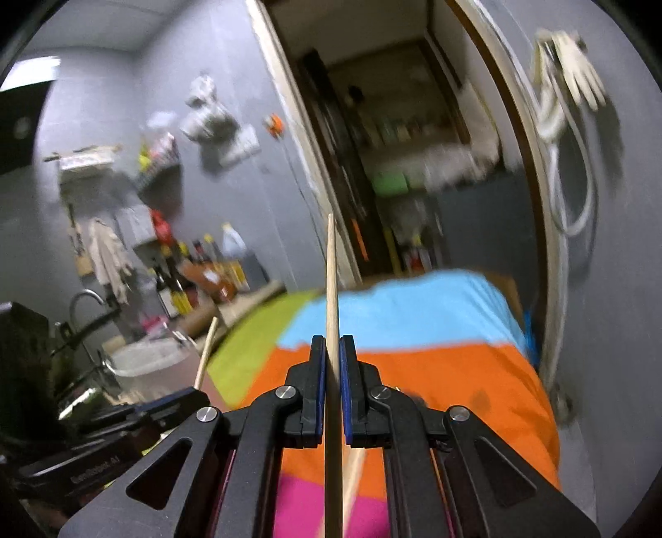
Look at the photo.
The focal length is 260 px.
extra camera distance point (x=328, y=110) compared to point (x=282, y=255) ... 17.7 inches
point (x=255, y=181) z-depth ... 31.1 inches
point (x=435, y=376) vs point (x=456, y=101) farther ... point (x=456, y=101)
Euclidean point (x=255, y=181)–point (x=456, y=101) ... 63.9 inches
point (x=291, y=315) camera depth ... 20.1 inches
